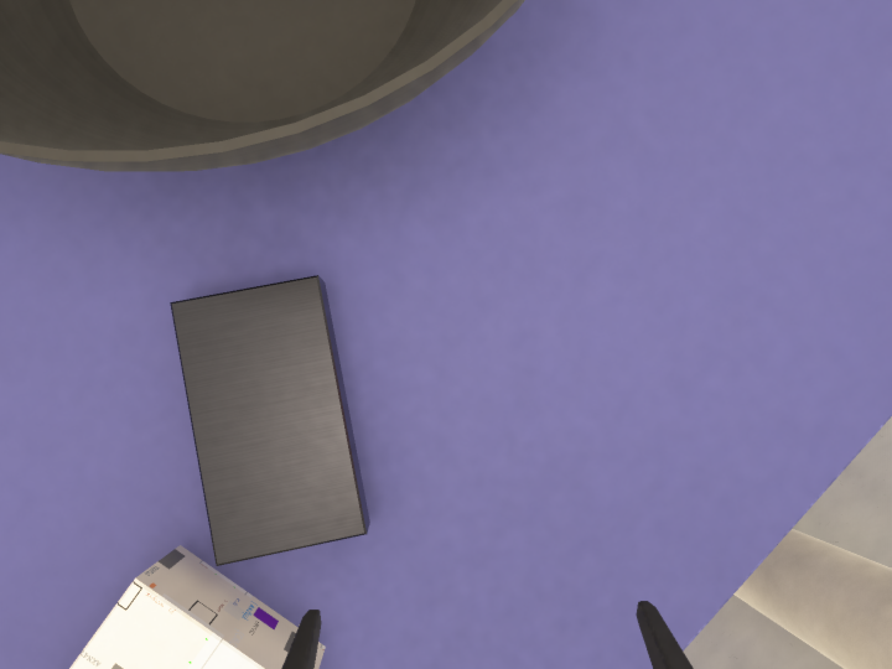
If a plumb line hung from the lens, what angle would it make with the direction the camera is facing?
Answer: 5°
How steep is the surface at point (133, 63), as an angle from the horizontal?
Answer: 0°
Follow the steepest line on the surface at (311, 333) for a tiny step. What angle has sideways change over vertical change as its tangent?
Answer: 90°
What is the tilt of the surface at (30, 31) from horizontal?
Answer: 60°
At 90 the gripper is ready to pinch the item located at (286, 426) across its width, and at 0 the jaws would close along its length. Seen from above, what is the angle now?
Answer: 80°
